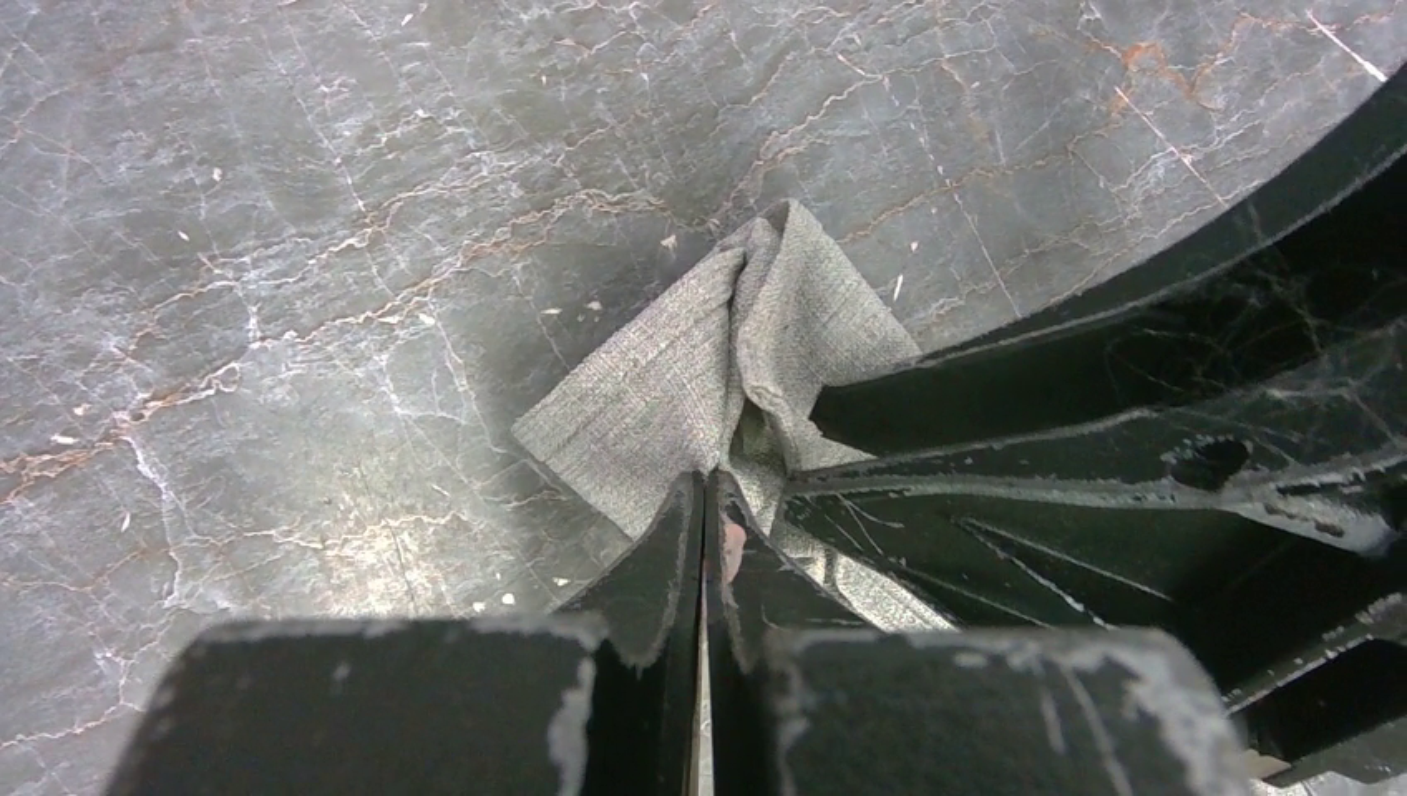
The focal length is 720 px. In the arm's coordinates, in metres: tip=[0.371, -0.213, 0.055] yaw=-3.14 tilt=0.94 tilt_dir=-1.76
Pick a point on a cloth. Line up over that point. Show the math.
Cloth: at (686, 398)
Spot straight below the gripper: (666, 476)
Gap right in the picture ≈ -0.003 m
Gap up in the picture ≈ 0.020 m
Picture right, in the arm's axes = (cos(yaw), sin(yaw)) = (cos(-3.14), sin(-3.14)) = (-1.000, -0.002)
Picture up, in the arm's axes = (-sin(yaw), cos(yaw)) = (0.002, -1.000)
Move = gap right × picture right + gap up × picture up = -0.003 × (-1.000, -0.002) + 0.020 × (0.002, -1.000) = (0.003, -0.020) m
New position = tip + move = (0.371, -0.213) + (0.003, -0.020) = (0.374, -0.233) m
Distance to move = √(0.003² + (-0.020)²) = 0.02022 m
Lined up to begin with (within 0.02 m)? 0.02022 ≥ 0.02, so no
